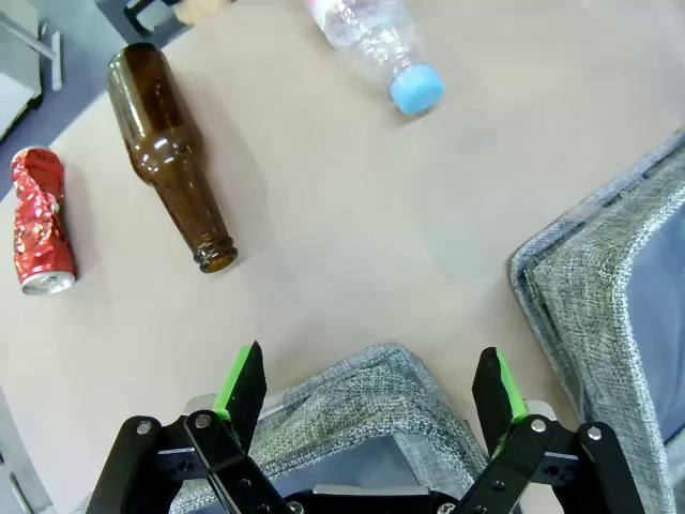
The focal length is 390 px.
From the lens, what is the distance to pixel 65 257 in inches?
10.40

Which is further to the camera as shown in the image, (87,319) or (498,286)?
(87,319)

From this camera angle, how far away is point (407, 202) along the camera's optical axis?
0.802ft

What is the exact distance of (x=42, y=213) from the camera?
0.253m

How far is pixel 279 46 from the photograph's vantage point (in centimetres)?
27.2

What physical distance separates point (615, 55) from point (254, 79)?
29.8 centimetres

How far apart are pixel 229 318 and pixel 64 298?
172 mm

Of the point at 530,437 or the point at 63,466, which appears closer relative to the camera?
the point at 530,437

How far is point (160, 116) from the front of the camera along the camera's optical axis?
23.1 cm

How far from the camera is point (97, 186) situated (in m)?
0.286

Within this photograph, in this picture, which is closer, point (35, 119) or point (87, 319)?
point (87, 319)

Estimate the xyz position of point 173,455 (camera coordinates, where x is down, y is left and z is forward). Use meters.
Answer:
(0.052, 0.045, 0.089)

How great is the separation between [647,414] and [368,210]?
196mm

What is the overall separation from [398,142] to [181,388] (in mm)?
231

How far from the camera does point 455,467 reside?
12.5 centimetres

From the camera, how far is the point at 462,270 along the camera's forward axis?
0.235m

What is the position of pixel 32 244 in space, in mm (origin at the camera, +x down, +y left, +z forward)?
(-15, 252, 245)

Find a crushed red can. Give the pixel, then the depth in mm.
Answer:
[41,236], 248 mm

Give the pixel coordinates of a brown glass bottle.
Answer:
(171, 151)
